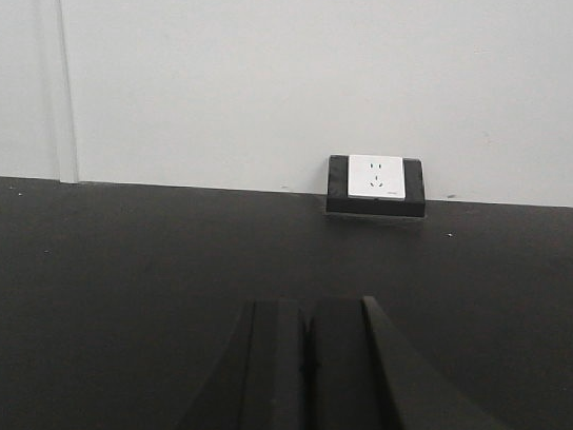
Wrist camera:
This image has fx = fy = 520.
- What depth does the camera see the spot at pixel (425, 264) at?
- Around 0.624m.
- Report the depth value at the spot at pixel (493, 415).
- It's roughly 0.381m from the lens.
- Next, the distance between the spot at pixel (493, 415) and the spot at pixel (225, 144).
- About 0.593m.
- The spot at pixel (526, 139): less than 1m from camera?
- Yes.
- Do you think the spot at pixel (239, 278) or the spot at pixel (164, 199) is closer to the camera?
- The spot at pixel (239, 278) is closer.
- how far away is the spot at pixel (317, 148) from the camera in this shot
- Estimated at 0.839m.
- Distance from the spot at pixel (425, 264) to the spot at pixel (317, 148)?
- About 0.297m, straight-line.
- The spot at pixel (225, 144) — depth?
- It's 0.851m away.
